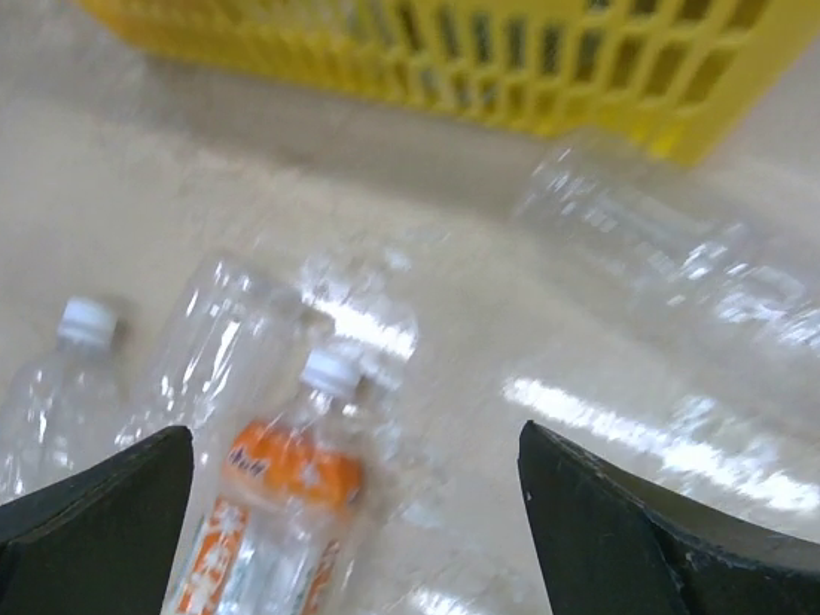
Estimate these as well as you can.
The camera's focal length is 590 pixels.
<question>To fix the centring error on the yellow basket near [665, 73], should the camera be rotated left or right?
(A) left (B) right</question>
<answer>(B)</answer>
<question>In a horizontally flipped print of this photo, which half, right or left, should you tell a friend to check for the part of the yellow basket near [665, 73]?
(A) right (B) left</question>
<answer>(B)</answer>
